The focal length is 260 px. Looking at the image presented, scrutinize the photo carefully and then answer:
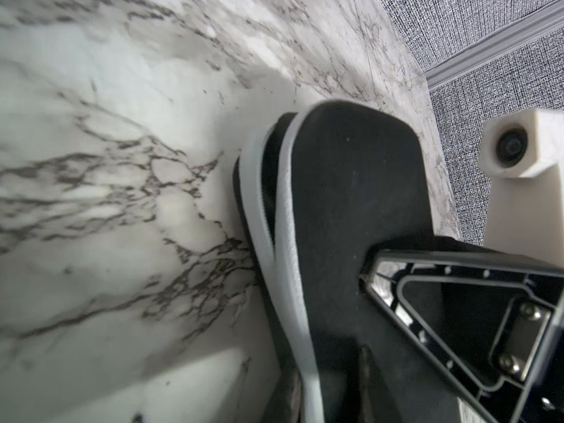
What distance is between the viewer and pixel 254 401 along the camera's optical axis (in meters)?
0.087

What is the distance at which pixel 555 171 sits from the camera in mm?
100

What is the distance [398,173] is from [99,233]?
0.111 m

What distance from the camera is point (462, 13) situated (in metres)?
0.461

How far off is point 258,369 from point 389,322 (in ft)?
0.169

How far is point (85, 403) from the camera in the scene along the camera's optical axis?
62 mm

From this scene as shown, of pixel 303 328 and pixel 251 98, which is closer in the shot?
pixel 303 328

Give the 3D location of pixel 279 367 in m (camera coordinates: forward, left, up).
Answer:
(0.097, 0.000, -0.054)

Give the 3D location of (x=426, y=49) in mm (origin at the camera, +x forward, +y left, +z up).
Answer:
(533, -325, 340)

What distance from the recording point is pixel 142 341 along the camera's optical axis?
0.231 feet

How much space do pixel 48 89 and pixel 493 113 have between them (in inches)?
30.04

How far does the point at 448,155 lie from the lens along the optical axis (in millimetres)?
608

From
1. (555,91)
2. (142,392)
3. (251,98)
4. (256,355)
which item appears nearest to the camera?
(142,392)

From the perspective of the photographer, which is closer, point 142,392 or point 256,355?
point 142,392

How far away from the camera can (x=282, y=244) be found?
0.081 meters

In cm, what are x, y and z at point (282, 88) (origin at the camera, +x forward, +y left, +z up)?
(13.3, -0.1, 5.8)

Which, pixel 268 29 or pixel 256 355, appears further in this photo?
pixel 268 29

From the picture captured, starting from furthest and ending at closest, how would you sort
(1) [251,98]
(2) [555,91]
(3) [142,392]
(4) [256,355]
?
(2) [555,91] > (1) [251,98] > (4) [256,355] > (3) [142,392]

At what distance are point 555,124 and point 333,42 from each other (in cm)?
14.9

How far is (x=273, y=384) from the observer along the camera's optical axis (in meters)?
0.094

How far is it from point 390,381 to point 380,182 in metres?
0.074

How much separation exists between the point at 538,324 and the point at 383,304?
0.172ft

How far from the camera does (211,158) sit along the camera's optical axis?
95 mm
